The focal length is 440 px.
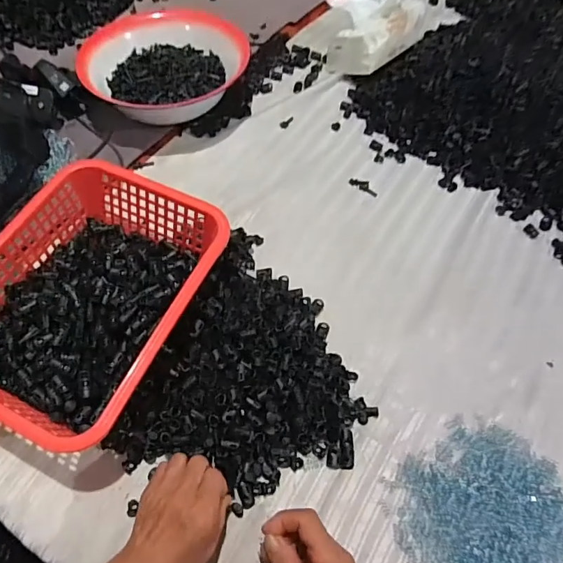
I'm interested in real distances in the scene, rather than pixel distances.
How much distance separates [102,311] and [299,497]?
282mm

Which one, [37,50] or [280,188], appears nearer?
[280,188]

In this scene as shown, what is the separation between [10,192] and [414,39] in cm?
69.7

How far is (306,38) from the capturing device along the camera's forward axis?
0.859 m

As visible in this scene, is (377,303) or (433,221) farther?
(433,221)

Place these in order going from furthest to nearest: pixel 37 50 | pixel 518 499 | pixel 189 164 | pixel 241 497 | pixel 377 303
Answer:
1. pixel 37 50
2. pixel 189 164
3. pixel 377 303
4. pixel 518 499
5. pixel 241 497

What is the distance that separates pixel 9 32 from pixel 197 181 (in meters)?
0.462

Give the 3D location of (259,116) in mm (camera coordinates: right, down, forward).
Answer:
(-42, -253, 725)

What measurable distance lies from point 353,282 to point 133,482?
354 mm

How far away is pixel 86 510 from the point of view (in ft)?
1.222

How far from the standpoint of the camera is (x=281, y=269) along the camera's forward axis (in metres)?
0.573

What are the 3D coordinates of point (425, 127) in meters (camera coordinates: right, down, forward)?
(0.203, -0.222, 0.727)

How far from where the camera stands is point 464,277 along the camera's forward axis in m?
0.599

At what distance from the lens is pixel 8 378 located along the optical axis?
399 millimetres

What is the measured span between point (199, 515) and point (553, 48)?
0.967m

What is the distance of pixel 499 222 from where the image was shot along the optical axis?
0.666 meters

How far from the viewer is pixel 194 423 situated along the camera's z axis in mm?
417

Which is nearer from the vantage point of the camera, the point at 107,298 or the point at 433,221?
the point at 107,298

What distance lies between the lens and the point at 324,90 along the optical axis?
772mm

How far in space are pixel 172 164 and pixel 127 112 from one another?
11.3 centimetres

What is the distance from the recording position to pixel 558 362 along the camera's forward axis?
551 millimetres

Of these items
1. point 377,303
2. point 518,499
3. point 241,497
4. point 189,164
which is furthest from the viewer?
point 189,164

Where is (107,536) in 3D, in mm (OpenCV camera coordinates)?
(-160, 236, 362)
